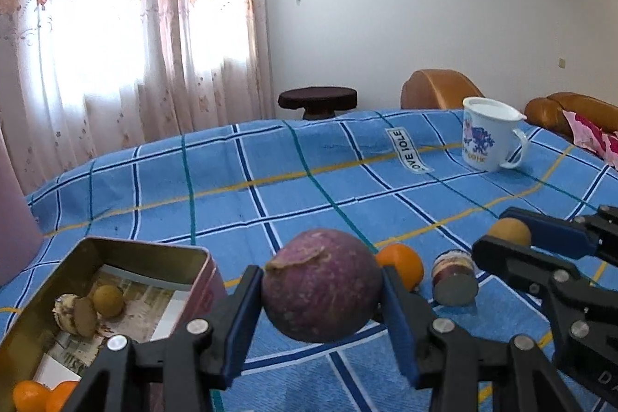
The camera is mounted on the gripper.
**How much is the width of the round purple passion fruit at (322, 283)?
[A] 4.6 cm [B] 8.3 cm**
A

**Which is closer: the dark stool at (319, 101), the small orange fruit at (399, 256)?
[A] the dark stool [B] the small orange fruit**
B

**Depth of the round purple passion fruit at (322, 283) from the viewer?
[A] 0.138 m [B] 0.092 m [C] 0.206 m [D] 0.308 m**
B

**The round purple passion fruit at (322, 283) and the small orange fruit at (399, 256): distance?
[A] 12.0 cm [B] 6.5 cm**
A

